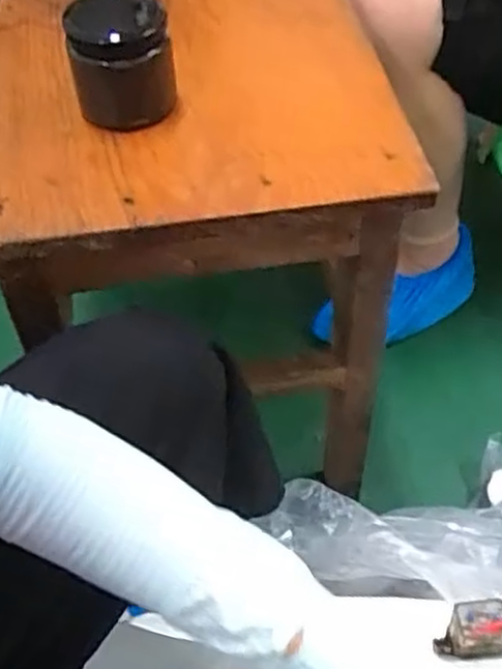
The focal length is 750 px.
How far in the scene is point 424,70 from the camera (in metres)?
0.737

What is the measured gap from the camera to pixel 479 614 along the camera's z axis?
431mm

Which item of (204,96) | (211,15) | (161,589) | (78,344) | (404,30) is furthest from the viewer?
(404,30)

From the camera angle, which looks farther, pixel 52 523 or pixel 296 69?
pixel 296 69

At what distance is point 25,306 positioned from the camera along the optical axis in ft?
1.645

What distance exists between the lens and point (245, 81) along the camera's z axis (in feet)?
1.790

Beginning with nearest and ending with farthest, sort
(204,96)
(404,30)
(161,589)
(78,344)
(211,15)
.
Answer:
(161,589) < (78,344) < (204,96) < (211,15) < (404,30)

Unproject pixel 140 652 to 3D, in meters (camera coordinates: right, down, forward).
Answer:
(-0.099, 0.283, 0.662)

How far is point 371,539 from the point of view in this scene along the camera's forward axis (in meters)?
0.645

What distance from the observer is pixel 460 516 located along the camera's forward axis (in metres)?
0.670

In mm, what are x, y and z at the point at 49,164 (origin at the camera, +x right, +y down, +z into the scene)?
(-130, -110, 488)

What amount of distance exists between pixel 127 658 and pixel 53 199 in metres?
0.419

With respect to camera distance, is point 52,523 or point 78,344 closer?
point 52,523

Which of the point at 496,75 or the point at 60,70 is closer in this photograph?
the point at 60,70

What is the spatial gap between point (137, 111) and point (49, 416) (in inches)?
9.15

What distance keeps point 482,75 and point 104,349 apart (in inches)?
21.13

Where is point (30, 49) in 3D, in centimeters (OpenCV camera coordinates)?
(-16.8, -21.7, 57.7)

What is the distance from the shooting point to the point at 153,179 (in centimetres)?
47.8

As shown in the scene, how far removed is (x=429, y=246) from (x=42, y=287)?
0.588 metres

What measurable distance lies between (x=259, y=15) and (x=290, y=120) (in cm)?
14.2

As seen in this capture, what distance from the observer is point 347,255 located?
0.522 metres

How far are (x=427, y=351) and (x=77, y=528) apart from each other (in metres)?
0.709

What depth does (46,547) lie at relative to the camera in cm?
35.8
